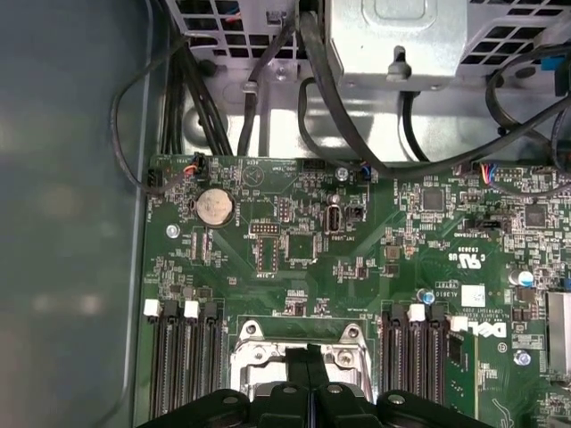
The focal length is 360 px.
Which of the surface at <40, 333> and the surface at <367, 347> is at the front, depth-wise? The surface at <40, 333>.
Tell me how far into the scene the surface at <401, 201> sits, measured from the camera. Roughly 20.0 cm.
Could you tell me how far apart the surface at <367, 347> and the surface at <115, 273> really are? Roughly 13.7 cm.
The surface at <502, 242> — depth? Roughly 19.8 cm.
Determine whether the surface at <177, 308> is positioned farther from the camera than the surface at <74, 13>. Yes.
